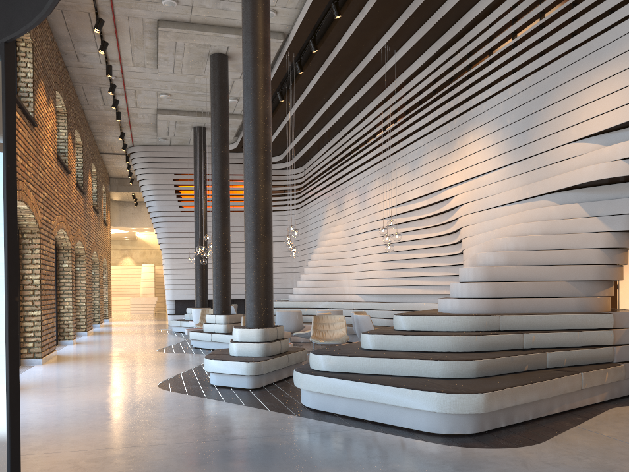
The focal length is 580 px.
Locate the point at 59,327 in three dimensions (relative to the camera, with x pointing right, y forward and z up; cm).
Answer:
(-583, 1304, -209)

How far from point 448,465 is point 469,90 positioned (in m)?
6.78

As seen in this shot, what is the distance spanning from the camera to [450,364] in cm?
514

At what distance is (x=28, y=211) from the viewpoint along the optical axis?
9021 millimetres

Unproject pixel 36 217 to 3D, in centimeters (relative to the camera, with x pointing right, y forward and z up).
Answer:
(-447, 937, 30)

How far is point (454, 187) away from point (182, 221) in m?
12.6

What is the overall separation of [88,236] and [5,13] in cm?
1468

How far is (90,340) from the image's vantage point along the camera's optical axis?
557 inches

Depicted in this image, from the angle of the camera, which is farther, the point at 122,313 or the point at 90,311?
the point at 122,313

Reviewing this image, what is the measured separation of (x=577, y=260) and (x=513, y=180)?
1798 millimetres

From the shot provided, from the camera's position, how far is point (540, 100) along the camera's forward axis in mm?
7538

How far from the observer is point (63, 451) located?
417 centimetres

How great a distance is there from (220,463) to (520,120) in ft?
20.1

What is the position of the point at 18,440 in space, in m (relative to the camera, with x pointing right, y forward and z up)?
(-1.51, 2.86, -1.04)

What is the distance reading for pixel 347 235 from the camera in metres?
14.7

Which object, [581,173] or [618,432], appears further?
[581,173]

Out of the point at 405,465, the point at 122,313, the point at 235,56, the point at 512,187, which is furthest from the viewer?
the point at 122,313

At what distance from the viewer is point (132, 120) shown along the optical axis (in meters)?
17.2

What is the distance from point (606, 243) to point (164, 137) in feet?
49.9

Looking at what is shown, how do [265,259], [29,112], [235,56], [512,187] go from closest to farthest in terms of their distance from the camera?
1. [265,259]
2. [512,187]
3. [29,112]
4. [235,56]

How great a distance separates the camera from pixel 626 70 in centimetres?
621

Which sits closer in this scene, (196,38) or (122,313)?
(196,38)

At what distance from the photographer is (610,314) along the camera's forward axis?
6238mm
